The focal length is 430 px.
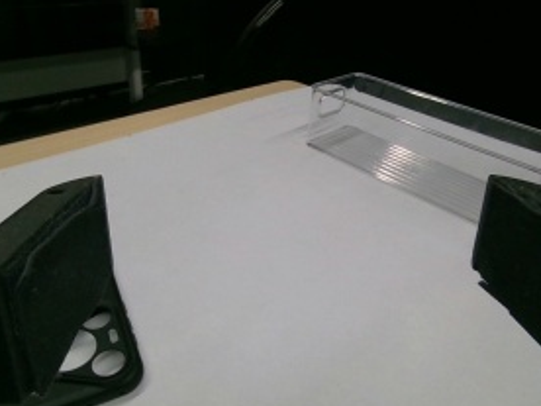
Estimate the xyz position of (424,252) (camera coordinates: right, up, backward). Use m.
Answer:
(0.132, -0.042, -0.366)

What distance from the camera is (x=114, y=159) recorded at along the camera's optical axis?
1.489 feet

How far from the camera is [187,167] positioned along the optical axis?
45.4 cm

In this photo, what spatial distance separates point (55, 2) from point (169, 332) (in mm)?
1878

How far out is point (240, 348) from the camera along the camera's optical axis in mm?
268

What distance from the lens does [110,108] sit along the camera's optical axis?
2.060 m

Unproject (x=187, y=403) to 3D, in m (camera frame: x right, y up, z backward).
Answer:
(-0.046, -0.110, -0.234)

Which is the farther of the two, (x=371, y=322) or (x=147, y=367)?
(x=371, y=322)

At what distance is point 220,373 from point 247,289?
0.072 m

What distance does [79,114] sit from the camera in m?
2.024

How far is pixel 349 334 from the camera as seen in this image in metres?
0.285

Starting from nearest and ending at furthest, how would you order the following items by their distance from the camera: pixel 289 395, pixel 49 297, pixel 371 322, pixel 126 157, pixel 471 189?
pixel 49 297
pixel 289 395
pixel 371 322
pixel 471 189
pixel 126 157

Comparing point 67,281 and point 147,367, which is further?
point 147,367

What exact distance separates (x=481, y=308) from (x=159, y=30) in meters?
1.960

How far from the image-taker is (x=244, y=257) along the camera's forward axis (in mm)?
341

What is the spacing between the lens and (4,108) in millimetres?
1858

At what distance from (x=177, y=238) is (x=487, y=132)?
339mm

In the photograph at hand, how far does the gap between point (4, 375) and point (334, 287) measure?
0.902ft

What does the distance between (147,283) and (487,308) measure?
9.83 inches

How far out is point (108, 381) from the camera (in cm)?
22.9

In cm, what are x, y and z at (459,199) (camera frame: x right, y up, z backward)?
(18.4, 0.4, -41.5)

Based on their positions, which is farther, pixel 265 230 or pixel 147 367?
pixel 265 230

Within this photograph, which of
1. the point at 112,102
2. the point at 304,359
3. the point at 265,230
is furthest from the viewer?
the point at 112,102
